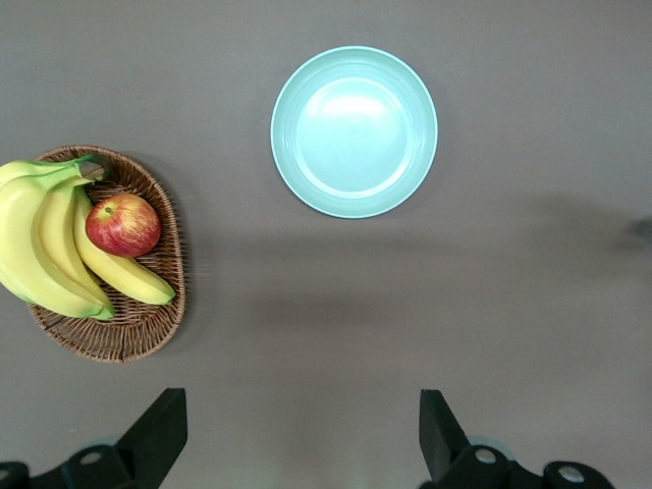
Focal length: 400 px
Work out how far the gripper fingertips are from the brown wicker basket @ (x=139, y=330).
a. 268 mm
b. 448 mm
b. 448 mm
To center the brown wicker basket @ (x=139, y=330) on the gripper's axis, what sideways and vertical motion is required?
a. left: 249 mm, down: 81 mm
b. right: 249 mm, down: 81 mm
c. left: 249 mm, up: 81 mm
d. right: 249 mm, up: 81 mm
a. left: 249 mm, down: 81 mm
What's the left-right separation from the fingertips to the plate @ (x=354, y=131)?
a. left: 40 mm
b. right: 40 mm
b. right: 40 mm
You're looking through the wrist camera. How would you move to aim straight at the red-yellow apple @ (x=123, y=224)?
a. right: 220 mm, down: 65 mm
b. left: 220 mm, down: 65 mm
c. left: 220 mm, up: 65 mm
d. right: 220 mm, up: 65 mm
c. left: 220 mm, up: 65 mm
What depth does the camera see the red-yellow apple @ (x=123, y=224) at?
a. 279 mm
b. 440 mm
b. 440 mm
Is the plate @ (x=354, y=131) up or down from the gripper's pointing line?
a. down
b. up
b. up
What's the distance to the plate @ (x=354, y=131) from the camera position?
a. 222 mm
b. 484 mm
b. 484 mm
